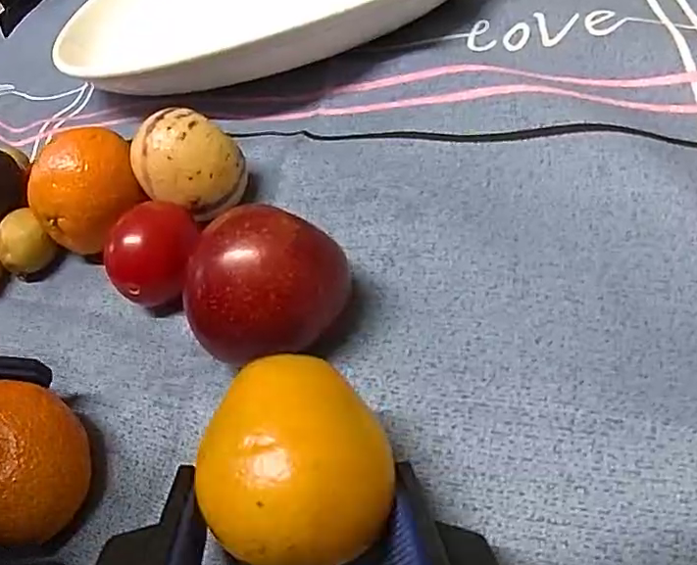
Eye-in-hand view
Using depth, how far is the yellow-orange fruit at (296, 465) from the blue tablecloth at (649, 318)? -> Around 9.1 centimetres.
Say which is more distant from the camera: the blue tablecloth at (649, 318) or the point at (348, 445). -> The blue tablecloth at (649, 318).
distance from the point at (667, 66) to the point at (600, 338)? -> Around 11.4 centimetres.
